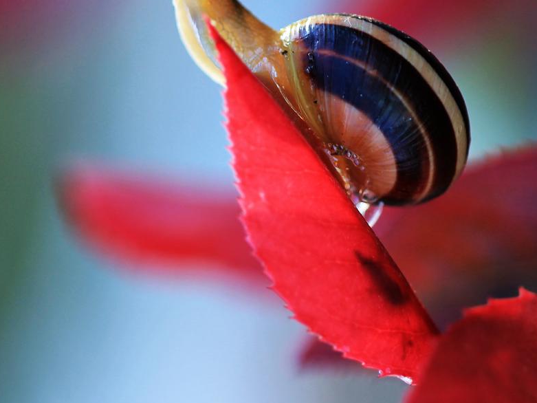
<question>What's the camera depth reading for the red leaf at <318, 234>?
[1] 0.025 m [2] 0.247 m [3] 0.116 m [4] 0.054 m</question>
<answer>[3]</answer>
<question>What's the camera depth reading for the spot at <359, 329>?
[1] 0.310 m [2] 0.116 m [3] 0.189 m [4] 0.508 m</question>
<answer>[2]</answer>
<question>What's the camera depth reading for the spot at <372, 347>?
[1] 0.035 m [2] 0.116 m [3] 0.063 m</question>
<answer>[2]</answer>
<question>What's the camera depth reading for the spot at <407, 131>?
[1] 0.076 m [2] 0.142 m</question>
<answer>[2]</answer>
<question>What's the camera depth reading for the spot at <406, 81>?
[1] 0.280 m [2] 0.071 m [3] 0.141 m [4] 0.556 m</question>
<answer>[3]</answer>
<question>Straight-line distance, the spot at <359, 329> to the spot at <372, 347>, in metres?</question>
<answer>0.002 m.</answer>
